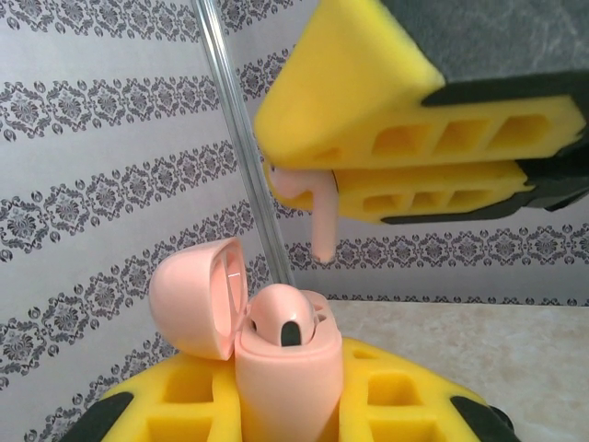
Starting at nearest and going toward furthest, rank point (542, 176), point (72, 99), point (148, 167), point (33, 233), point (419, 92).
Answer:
point (419, 92) → point (542, 176) → point (33, 233) → point (72, 99) → point (148, 167)

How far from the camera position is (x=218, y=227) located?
0.738 m

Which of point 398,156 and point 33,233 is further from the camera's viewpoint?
point 33,233

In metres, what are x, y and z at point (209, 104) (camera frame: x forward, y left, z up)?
(0.746, 0.163, 0.247)

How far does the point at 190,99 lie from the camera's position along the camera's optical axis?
702mm

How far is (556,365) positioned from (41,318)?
0.653 meters

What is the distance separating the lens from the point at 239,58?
0.746 metres

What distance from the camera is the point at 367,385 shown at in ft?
0.213

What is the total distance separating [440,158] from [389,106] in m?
0.023

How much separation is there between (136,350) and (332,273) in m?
0.438

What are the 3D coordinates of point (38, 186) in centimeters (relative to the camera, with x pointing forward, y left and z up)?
(46.4, 32.4, 4.9)

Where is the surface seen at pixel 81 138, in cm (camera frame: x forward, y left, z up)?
(51.7, 29.8, 12.3)

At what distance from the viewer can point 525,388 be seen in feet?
1.414

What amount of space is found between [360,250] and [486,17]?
0.728 meters

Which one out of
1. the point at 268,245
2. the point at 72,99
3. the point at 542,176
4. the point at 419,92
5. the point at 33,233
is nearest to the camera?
the point at 419,92

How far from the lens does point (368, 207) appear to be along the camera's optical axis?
0.332 ft

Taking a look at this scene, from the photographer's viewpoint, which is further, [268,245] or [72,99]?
[268,245]

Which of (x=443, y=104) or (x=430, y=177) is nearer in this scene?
(x=443, y=104)

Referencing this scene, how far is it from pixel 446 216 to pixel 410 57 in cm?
6.0

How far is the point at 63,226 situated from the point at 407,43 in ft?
1.761

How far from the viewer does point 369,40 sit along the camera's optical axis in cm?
6.4

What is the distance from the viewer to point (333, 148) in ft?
0.241

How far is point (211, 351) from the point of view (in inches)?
2.61
